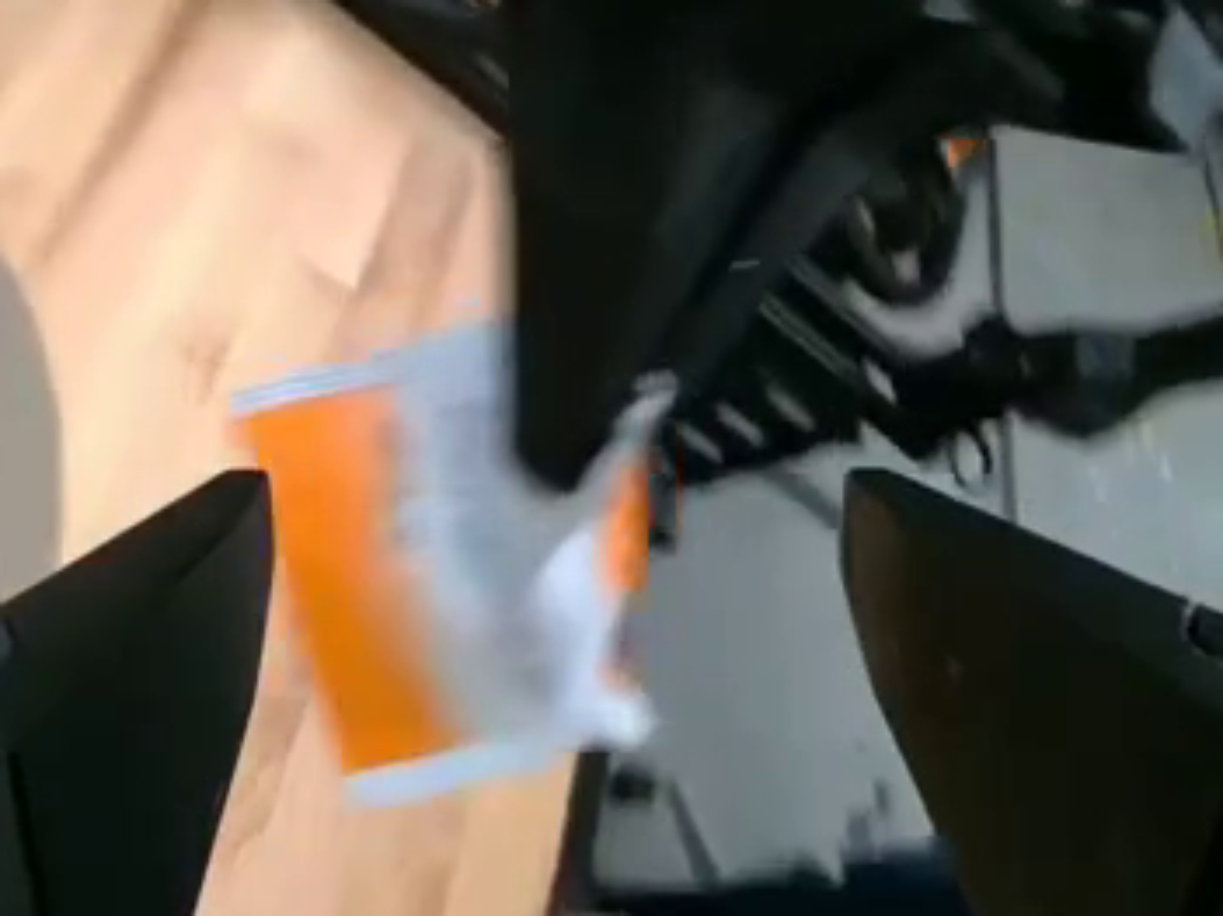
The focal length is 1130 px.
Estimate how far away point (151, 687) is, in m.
0.075
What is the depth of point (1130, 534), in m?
3.094
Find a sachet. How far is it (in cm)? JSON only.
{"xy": [447, 548], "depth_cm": 15.4}
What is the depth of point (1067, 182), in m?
3.834
